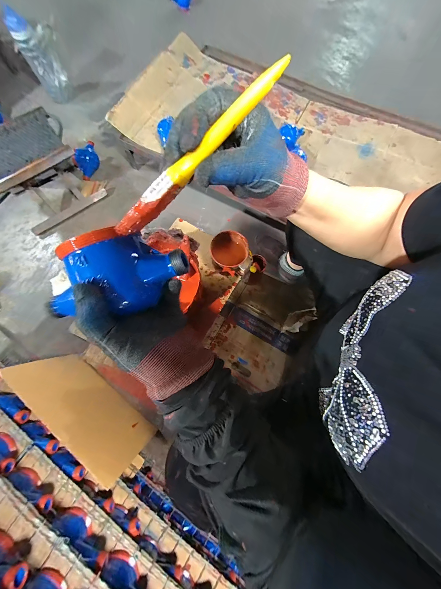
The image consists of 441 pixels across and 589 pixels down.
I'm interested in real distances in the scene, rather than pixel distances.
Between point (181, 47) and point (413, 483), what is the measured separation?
1.56 m

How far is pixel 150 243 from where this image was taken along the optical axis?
0.45 meters

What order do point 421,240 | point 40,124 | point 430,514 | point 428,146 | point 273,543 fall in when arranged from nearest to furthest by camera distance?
point 430,514, point 273,543, point 421,240, point 40,124, point 428,146

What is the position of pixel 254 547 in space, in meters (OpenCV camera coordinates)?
(0.030, 0.221, 0.186)

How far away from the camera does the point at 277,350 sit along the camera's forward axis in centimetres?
75.5

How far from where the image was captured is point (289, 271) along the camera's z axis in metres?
0.76

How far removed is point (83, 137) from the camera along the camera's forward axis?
1.07m

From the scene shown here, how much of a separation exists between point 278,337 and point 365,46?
1903 millimetres

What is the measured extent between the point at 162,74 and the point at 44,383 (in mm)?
1278

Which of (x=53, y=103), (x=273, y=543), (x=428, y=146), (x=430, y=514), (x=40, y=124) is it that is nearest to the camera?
(x=430, y=514)

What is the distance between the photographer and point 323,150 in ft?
2.94

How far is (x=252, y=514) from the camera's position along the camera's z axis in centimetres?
18.9

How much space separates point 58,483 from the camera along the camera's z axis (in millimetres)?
412

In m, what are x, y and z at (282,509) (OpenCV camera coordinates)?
(0.056, 0.193, 0.191)

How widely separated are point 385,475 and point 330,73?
1883mm

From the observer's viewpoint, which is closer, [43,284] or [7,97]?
[43,284]

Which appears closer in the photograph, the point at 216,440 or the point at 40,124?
the point at 216,440

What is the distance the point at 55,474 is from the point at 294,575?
0.47 meters

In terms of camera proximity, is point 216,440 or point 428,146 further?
point 428,146

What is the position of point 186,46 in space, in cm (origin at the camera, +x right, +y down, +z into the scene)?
(-15.8, -116.4, 100.1)

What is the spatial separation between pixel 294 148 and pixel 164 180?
897 millimetres

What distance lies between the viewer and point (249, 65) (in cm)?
102.4

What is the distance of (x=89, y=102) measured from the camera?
1.17 meters
